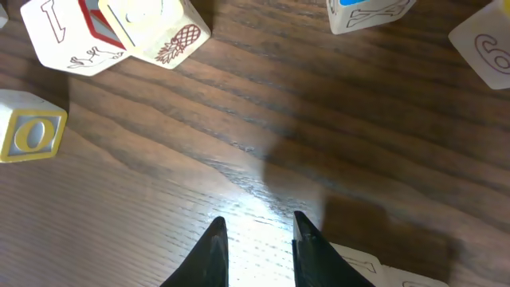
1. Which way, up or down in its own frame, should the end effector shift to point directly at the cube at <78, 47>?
It's up.
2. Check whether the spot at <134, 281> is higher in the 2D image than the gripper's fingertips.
No.
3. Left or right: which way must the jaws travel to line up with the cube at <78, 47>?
Looks like left.
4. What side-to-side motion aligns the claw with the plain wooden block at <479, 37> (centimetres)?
Probably 8.2 cm right.
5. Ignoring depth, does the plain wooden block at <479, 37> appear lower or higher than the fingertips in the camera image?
The plain wooden block at <479, 37> is higher in the camera image.
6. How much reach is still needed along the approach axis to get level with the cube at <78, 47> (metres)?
Approximately 0.047 m.
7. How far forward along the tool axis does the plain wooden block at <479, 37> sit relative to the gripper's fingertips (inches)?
Roughly 1.2 in.
